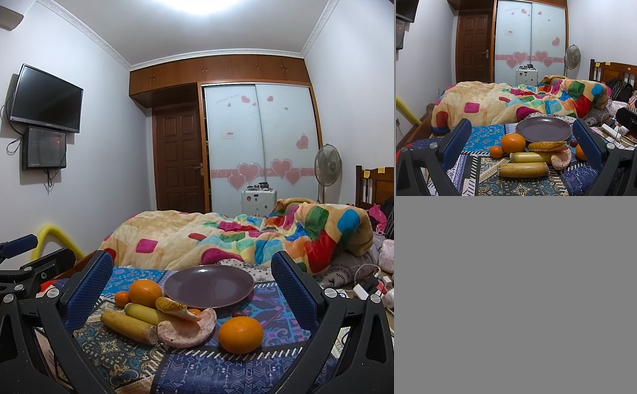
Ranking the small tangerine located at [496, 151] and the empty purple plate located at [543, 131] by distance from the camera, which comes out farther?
The empty purple plate.
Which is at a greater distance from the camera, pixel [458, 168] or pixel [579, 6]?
Pixel [579, 6].
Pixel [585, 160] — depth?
25.2 centimeters.
